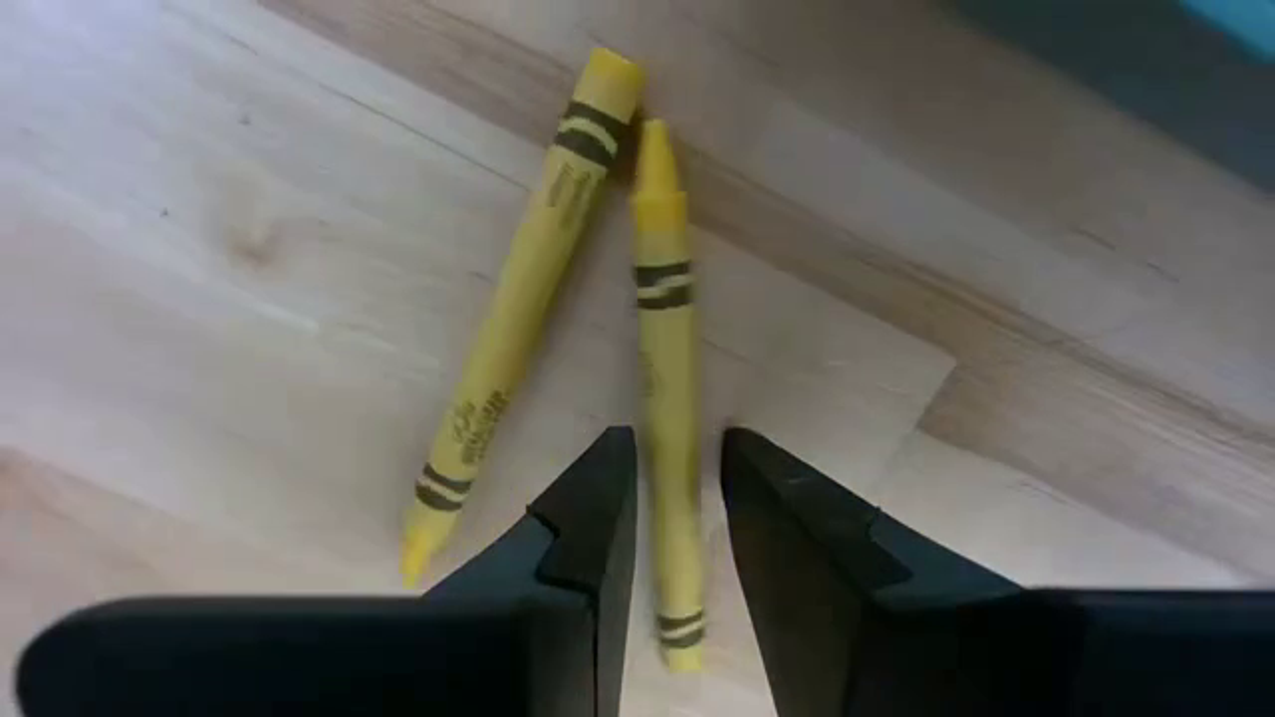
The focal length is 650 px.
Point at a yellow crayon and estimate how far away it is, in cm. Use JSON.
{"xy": [608, 88], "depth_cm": 9.1}
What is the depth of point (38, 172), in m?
0.10
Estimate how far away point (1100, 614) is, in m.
0.04
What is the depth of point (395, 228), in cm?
10.2
